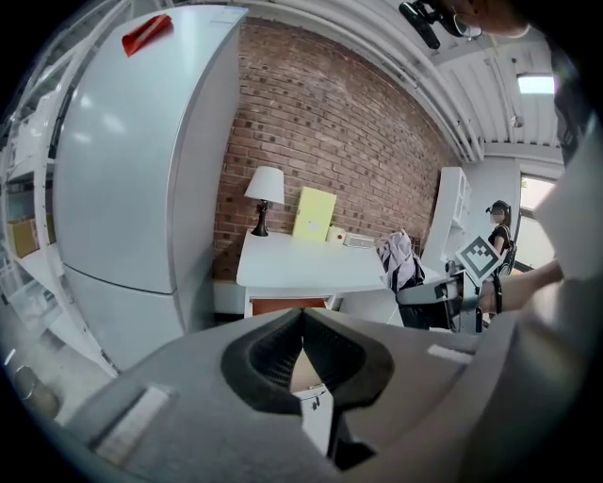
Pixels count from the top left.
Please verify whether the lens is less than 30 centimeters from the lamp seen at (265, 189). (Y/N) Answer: N
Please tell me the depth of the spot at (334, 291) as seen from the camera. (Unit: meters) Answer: 0.487
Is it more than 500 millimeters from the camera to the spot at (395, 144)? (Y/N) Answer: Y
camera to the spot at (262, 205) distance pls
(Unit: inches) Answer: 28.7
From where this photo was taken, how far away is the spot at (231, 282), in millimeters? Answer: 907
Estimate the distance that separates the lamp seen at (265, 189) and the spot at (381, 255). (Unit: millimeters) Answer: 567
